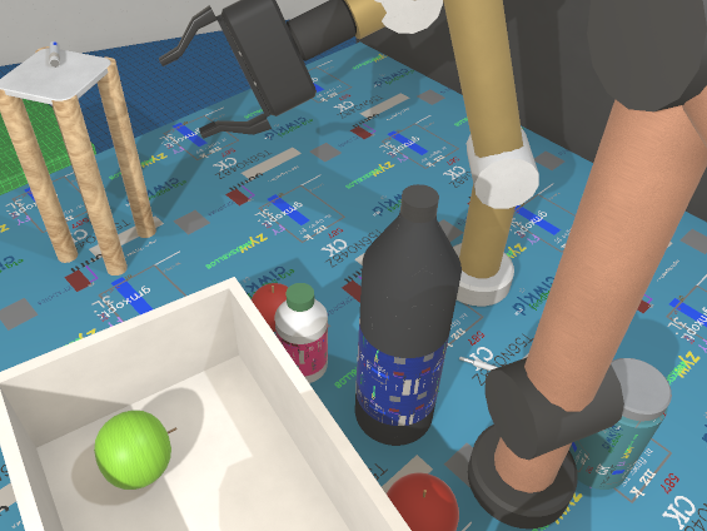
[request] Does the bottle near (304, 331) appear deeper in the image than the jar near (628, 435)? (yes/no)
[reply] yes
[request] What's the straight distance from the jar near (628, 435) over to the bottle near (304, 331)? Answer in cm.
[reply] 33.2
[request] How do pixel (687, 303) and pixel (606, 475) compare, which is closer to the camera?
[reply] pixel (606, 475)
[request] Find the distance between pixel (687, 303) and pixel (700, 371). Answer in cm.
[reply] 11.1
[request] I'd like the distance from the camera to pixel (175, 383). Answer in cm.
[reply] 77.4
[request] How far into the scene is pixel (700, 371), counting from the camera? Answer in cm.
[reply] 81.1
